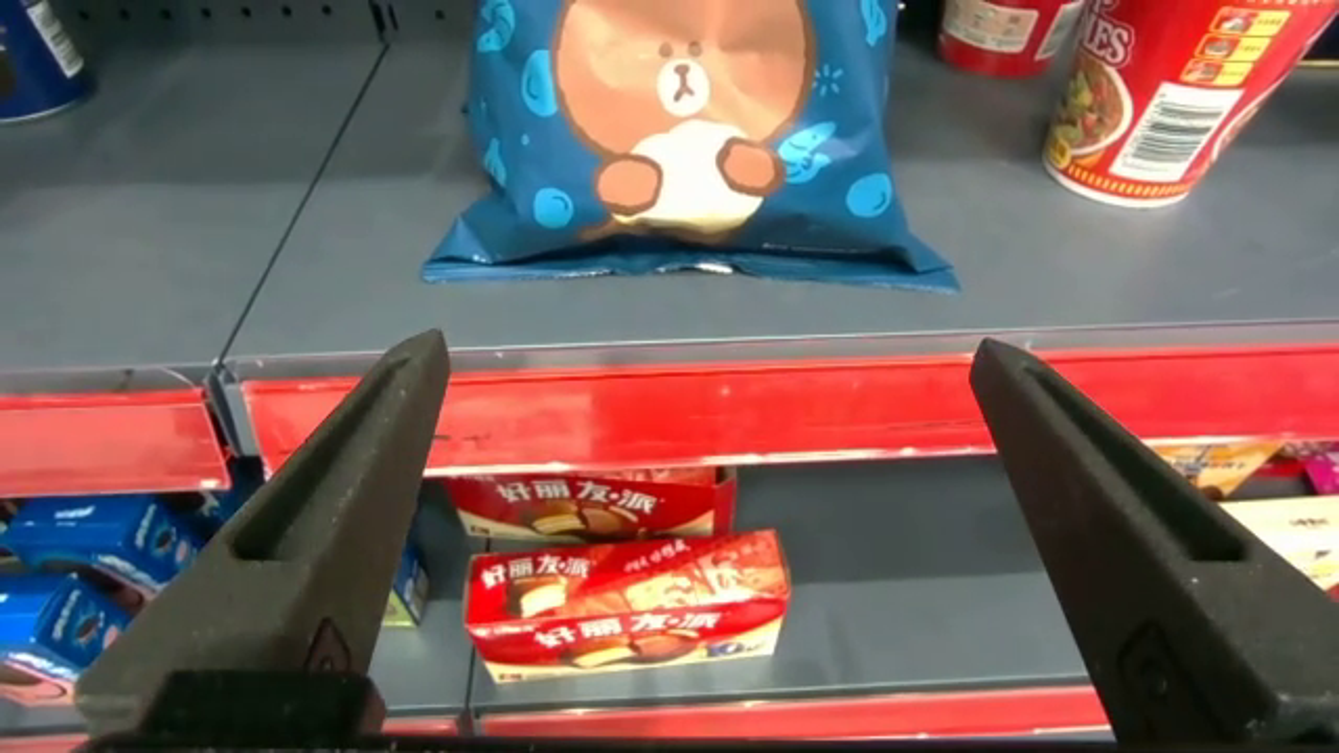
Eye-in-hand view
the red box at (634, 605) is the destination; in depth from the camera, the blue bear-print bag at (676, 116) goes farther
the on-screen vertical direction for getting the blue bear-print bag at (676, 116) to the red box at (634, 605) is down
